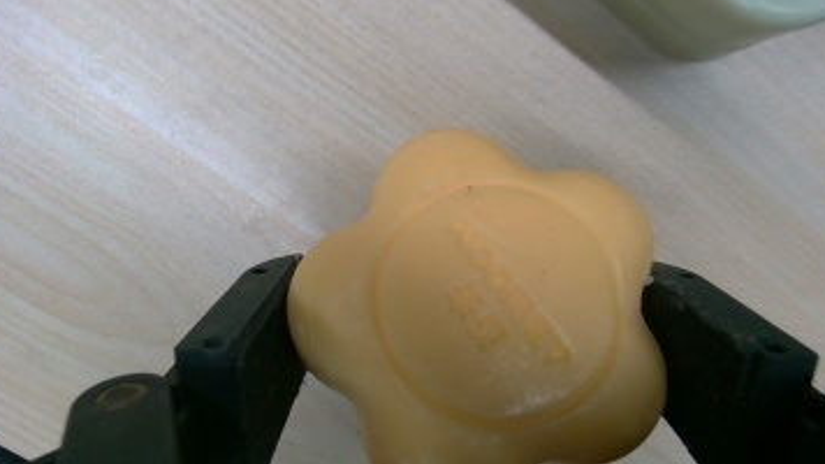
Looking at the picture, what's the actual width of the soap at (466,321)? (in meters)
roughly 0.059 metres
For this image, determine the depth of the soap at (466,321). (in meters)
roughly 0.071 metres
